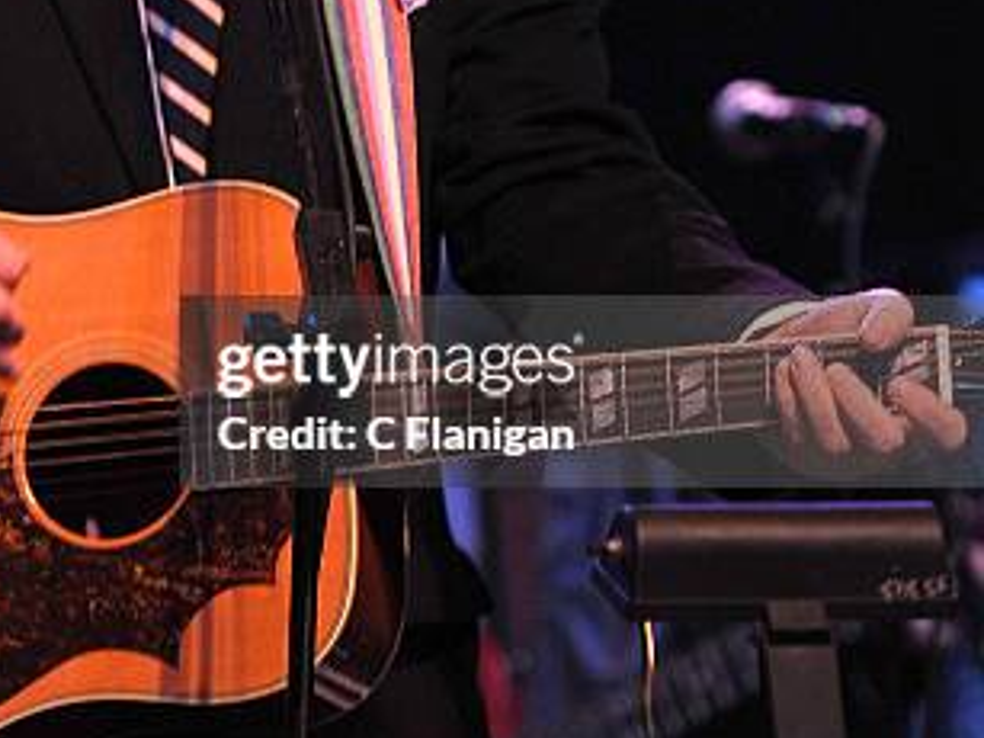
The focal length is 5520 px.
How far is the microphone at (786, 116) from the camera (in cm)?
839.1
